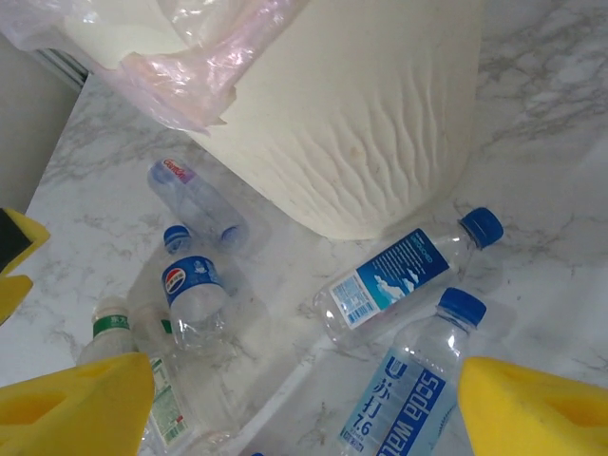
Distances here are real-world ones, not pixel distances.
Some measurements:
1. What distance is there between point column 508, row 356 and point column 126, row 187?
Roughly 529 mm.
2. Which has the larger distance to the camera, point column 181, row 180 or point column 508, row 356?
Point column 181, row 180.
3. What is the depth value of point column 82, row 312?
Roughly 490 mm.
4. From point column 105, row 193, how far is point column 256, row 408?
Roughly 411 mm.
